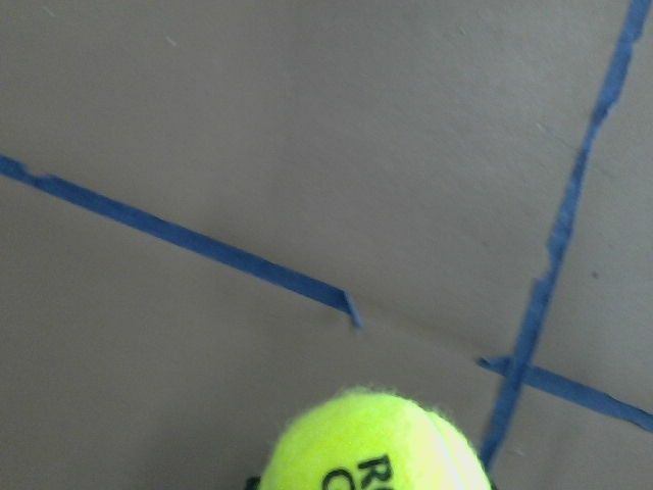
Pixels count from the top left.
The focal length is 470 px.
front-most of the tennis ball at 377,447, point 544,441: The tennis ball at 377,447
